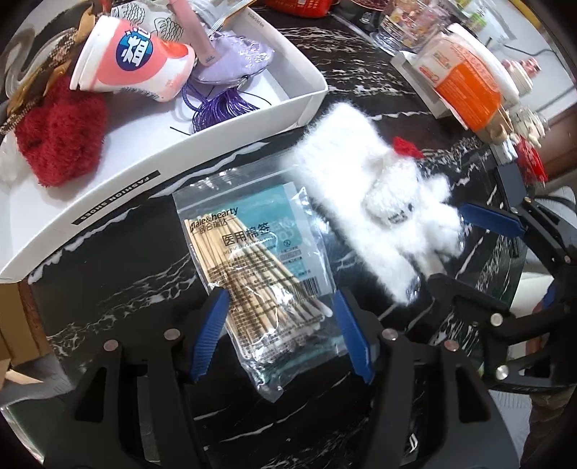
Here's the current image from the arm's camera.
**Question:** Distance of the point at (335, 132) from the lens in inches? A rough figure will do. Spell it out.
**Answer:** five inches

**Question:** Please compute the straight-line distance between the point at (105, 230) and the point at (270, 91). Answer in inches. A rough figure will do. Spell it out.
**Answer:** seven inches

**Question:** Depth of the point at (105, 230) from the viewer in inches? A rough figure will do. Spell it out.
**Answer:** five inches

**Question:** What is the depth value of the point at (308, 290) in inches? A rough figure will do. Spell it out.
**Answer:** five inches

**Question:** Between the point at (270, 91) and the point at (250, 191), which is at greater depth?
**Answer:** the point at (270, 91)

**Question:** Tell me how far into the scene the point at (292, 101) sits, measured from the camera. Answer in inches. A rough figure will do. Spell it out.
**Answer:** five inches

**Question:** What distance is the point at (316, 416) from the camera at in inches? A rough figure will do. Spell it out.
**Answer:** five inches

